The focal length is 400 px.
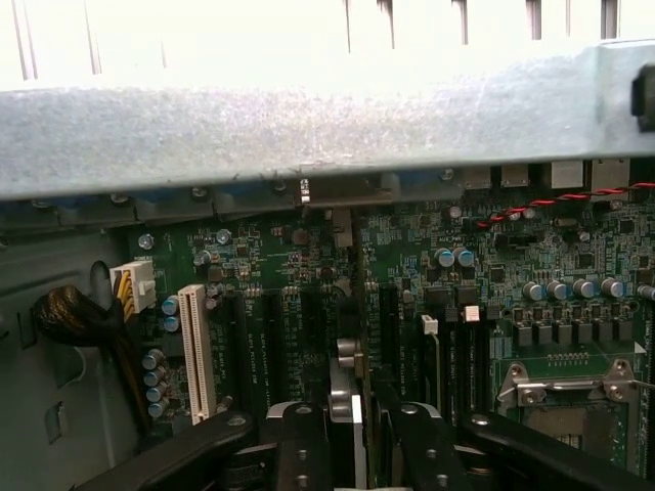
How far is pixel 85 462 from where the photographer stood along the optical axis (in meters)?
0.180

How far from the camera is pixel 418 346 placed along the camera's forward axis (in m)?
0.215

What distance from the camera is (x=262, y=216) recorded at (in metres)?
0.210

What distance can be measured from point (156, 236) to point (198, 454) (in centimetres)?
15.1

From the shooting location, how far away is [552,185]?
0.178 metres

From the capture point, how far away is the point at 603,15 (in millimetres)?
209

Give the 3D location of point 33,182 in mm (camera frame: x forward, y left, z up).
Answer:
(60, 44, 10)

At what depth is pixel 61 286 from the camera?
172mm

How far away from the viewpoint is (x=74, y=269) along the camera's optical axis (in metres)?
0.180

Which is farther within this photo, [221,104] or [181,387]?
[181,387]

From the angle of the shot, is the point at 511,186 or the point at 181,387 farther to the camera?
the point at 181,387

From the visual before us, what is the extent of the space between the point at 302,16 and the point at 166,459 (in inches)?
8.35

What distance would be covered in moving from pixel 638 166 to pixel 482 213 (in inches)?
3.06

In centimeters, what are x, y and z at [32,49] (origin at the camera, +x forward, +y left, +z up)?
(21.7, 16.0, 11.0)

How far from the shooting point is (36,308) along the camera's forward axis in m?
0.150

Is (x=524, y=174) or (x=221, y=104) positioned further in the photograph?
(x=524, y=174)

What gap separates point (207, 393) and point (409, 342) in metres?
0.111
